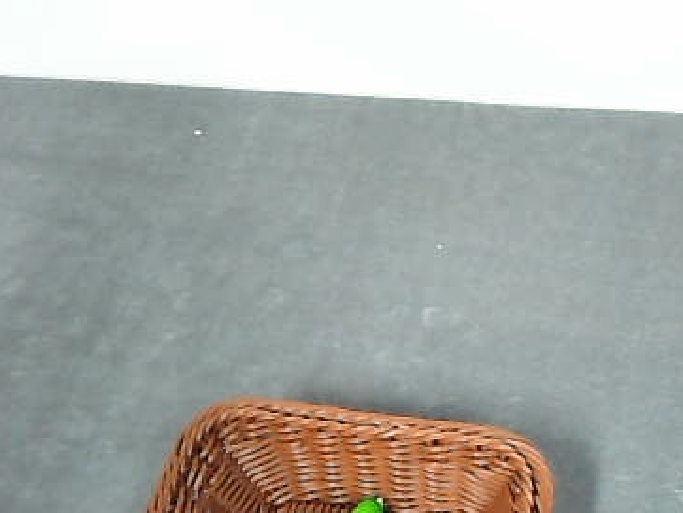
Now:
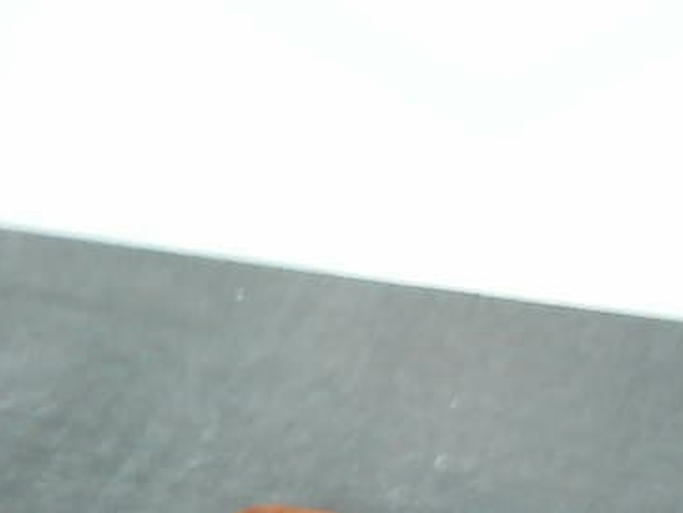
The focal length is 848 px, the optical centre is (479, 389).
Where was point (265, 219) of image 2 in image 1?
[212, 37]
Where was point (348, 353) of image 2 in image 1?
[322, 193]
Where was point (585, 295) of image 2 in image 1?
[586, 94]
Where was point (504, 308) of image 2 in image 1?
[494, 119]
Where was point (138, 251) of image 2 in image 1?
[84, 87]
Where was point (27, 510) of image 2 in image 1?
[8, 402]
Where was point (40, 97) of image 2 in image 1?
out of view
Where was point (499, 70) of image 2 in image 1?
out of view
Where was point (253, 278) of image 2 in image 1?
[212, 108]
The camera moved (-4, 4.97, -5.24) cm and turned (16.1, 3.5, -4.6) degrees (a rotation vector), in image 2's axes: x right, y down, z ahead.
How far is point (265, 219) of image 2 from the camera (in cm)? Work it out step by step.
Match in image 1: (212, 37)
Lens distortion: small
With the camera's turn undone = (212, 37) rotated by (-16.1, -3.5, 4.6) degrees = (195, 268)
Shift in x = 195 - 265 = -70 px
Pixels from centre = 195 - 479 = -284 px
Depth = (focal length * move right - pixels from centre * move ahead) / shift = (848 * (-4) - (-284) * (-5.24)) / (-70) = (-3392 - 1488.16) / (-70) = -4880.16 / (-70) = 69.7 cm
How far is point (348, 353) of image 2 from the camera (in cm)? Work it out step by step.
Match in image 1: (322, 193)
Lens distortion: small
With the camera's turn undone = (322, 193) rotated by (-16.1, -3.5, 4.6) degrees = (279, 420)
Shift in x = 279 - 348 = -69 px
Pixels from centre = 279 - 479 = -200 px
Depth = (focal length * move right - pixels from centre * move ahead) / shift = (848 * (-4) - (-200) * (-5.24)) / (-69) = (-3392 - 1048) / (-69) = -4440 / (-69) = 64.3 cm
